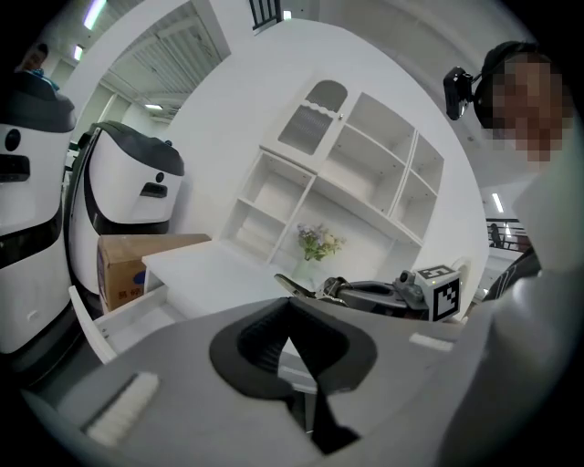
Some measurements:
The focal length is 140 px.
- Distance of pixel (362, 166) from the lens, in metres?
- 0.801 m
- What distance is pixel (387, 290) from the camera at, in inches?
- 7.5 in
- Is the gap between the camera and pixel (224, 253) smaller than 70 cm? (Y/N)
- Y
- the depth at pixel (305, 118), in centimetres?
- 55.8 cm
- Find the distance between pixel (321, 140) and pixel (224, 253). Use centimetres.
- 68.3 cm
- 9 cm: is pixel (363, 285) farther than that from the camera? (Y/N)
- Y
